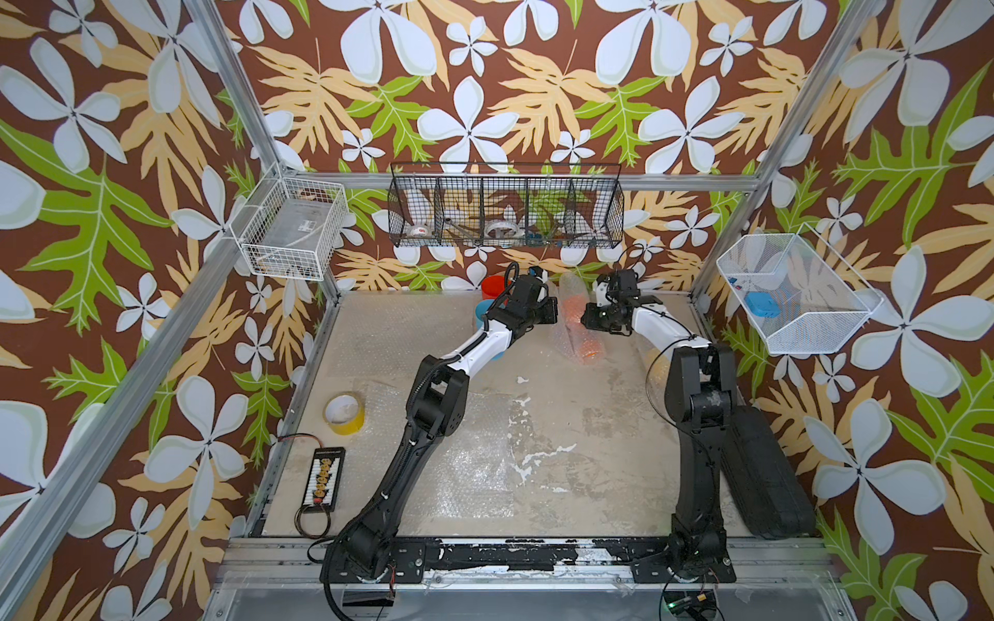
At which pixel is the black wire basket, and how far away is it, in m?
(455, 204), 1.019 m
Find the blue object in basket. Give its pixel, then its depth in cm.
(763, 304), 83.4 cm
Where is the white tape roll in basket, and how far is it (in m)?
(500, 224), 1.000 m
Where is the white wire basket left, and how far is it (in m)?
(292, 227), 0.875 m
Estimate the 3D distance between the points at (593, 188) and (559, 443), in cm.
63.6
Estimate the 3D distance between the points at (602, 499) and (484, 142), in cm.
85.7
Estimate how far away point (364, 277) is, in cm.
122.6
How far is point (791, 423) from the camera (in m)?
0.862
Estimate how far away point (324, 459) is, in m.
0.869
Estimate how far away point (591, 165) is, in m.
0.932
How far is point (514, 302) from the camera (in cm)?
85.7
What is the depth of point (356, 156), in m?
0.919
